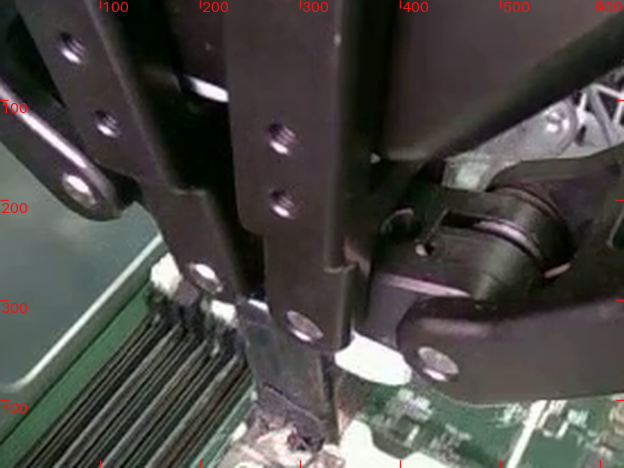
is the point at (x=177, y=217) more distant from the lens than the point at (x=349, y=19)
yes
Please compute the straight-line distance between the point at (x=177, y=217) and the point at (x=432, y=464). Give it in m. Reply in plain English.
The distance from the point at (x=177, y=217) to the point at (x=432, y=464) is 0.122m.
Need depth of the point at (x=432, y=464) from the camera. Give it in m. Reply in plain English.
The scene depth at the point at (x=432, y=464) is 0.215m.
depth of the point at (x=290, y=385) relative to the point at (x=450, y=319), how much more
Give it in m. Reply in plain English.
The point at (x=290, y=385) is more remote from the camera than the point at (x=450, y=319) by 0.043m.
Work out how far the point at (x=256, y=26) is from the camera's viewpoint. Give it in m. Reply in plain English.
Along the camera's viewing axis, the point at (x=256, y=26) is 0.074m out.
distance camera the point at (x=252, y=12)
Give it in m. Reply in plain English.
The estimated depth of the point at (x=252, y=12) from the camera is 0.073m.
